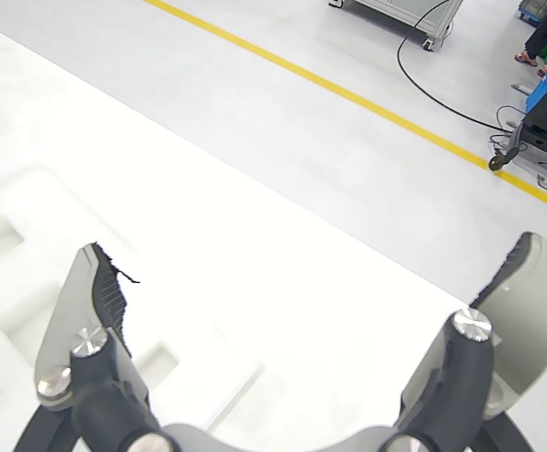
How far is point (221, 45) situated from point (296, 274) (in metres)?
1.941

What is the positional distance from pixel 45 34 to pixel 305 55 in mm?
1370

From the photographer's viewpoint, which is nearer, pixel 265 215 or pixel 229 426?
pixel 229 426

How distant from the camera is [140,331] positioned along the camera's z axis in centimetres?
27.4

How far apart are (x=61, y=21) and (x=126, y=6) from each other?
405 mm

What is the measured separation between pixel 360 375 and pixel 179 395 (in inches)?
6.30

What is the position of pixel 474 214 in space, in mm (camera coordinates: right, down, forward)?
(877, -46, 1462)

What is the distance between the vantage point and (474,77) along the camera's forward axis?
253.8cm

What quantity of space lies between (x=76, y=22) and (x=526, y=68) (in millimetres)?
3658

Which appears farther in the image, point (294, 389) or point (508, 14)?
point (508, 14)

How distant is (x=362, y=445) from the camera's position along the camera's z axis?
6.0cm

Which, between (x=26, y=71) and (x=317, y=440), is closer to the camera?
(x=317, y=440)

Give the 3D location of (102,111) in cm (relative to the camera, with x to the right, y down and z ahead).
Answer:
(-22.5, -14.8, 45.9)

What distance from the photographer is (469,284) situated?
1.203 m

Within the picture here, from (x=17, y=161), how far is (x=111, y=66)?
5.050ft

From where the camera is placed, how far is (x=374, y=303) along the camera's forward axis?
1.184 feet

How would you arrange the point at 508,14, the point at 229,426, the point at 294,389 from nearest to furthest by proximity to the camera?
the point at 229,426 < the point at 294,389 < the point at 508,14

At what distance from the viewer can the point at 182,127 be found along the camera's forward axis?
142.8cm

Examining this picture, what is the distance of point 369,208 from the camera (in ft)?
4.408

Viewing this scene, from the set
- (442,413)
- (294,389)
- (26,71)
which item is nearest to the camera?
(442,413)

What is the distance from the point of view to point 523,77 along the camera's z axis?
9.285 ft

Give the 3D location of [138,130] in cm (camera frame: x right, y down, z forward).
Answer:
(-17.5, -12.1, 45.0)

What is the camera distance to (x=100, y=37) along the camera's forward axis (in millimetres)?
1772
